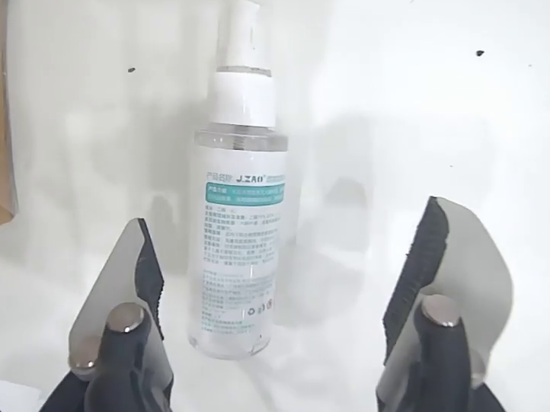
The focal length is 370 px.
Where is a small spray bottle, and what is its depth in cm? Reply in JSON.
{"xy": [239, 154], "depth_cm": 14.5}
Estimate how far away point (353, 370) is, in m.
0.19
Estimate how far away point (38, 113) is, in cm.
18.0
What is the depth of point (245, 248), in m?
0.15
